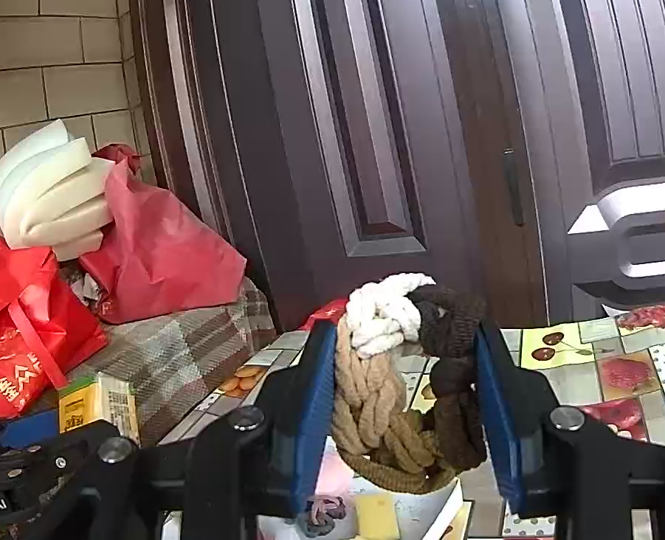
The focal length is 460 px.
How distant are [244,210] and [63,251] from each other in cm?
43.4

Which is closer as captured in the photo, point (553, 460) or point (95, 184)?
point (553, 460)

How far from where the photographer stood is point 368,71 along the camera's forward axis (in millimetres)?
964

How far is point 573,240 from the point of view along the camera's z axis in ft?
2.905

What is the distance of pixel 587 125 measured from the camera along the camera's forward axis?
789mm

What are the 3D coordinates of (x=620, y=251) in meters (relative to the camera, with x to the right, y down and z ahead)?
(0.617, -0.026, 0.840)

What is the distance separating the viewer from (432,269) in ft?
3.491

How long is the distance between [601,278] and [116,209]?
3.329 ft

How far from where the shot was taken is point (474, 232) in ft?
3.179

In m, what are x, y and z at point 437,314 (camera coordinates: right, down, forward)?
(0.028, 0.012, 0.119)

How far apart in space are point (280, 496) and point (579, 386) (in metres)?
0.626

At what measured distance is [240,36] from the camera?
99.2cm

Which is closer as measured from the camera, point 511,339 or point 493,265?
point 511,339

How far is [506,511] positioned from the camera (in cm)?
41.8

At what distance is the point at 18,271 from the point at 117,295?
23.8 cm

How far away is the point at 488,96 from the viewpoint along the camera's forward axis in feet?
2.439

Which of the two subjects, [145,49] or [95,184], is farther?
[145,49]

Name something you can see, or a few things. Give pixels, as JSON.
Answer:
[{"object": "braided rope toy", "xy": [409, 380]}]
